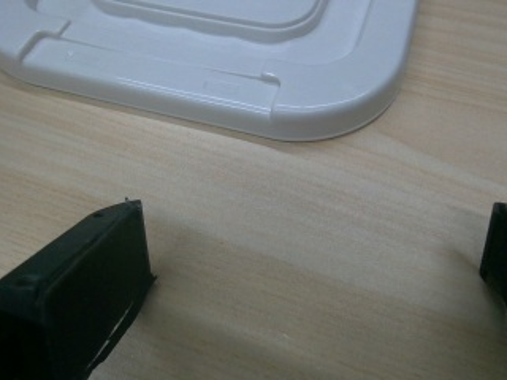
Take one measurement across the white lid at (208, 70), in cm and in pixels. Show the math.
Physical size ~ 14.5 cm
Edge pixels: (5, 70), (401, 70)
Apparent size = 401 - 5 = 396 px
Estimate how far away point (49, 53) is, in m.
0.123
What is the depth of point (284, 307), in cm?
9.3
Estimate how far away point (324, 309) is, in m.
0.093
